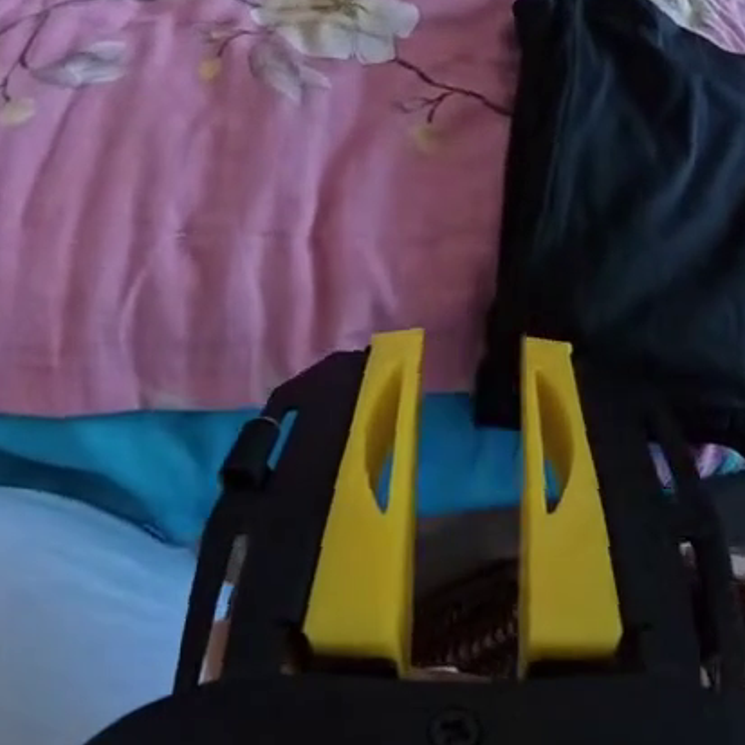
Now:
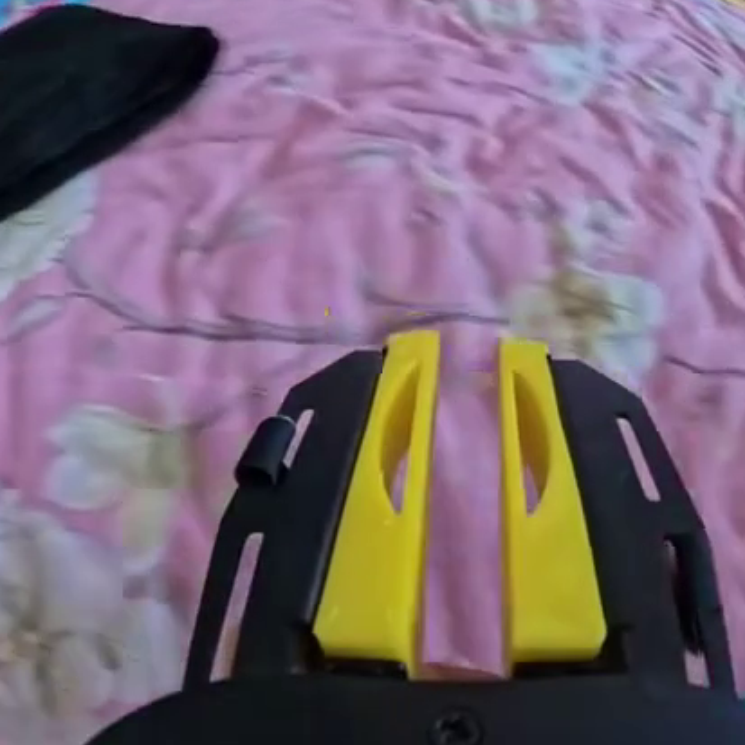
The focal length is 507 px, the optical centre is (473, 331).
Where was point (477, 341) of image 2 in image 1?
[224, 11]
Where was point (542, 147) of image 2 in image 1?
out of view
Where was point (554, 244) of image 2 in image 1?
out of view
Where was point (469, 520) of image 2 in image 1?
[146, 108]
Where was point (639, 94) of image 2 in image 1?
out of view
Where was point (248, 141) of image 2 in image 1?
out of view
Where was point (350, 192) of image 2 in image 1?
out of view
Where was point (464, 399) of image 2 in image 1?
[189, 36]
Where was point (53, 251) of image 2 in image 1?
out of view
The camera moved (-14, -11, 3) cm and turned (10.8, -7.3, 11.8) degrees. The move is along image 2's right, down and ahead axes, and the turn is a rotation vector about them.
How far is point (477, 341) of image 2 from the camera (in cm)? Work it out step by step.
Same point in image 1: (224, 11)
Lens distortion: too large to triangulate
Depth by eye ≈ 24.5 cm
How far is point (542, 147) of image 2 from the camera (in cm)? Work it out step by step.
Same point in image 1: out of view, so can't triangulate
Depth by eye ≈ 35.2 cm
